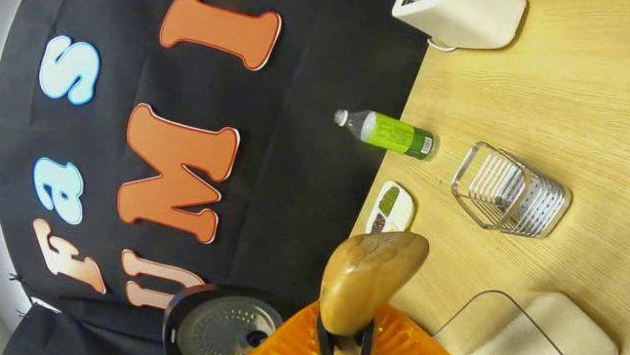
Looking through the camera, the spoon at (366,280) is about 100 millimetres away.
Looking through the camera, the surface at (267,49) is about 662 millimetres away.
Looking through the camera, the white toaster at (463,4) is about 327 millimetres away.
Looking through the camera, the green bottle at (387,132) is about 513 millimetres away.
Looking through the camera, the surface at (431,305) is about 448 millimetres away.
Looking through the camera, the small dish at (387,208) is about 663 millimetres away.
